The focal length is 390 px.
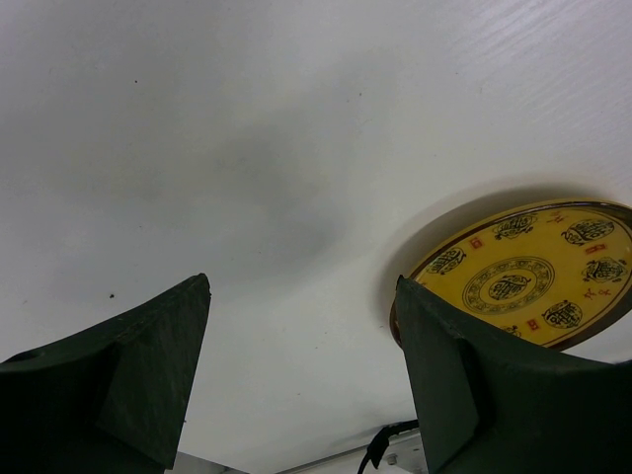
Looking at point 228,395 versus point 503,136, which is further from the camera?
point 228,395

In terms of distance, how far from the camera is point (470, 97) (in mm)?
156

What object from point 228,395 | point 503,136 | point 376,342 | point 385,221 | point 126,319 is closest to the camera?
point 126,319

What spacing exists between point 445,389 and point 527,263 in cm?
15.7

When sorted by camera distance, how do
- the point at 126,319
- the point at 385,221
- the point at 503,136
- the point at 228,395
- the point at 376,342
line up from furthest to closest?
the point at 228,395 → the point at 376,342 → the point at 385,221 → the point at 503,136 → the point at 126,319

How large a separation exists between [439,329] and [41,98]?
0.164 m

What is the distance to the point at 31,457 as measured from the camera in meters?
0.061

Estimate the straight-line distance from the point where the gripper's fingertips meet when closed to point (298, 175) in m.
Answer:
0.054

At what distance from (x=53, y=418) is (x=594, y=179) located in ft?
0.735

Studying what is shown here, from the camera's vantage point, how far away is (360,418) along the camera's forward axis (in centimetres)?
36.2

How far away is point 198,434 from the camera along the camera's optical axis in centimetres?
36.7

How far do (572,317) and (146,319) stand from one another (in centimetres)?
26.2

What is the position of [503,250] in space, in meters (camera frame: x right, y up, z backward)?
(0.101, -0.007, -0.212)

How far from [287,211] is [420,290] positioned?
8.7 centimetres

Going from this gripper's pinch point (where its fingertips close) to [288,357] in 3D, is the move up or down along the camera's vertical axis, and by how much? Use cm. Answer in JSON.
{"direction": "down", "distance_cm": 6.9}

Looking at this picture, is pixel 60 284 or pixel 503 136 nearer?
pixel 503 136

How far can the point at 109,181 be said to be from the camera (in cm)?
17.3

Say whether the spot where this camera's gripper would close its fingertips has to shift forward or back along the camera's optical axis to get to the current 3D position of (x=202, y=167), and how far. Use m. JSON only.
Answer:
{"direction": "forward", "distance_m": 0.022}

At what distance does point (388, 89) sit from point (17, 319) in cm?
25.3

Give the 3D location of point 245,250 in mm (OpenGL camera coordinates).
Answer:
(-40, -7, -207)

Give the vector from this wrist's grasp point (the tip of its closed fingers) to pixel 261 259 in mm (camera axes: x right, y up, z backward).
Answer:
(-25, 7, -62)

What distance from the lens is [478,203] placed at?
0.635ft

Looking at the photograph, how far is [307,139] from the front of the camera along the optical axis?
0.165 metres

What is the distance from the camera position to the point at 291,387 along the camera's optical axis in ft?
1.026

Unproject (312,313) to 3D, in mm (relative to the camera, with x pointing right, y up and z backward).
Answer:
(-5, -48, -247)

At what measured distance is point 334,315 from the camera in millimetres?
250

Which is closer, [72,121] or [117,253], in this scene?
[72,121]
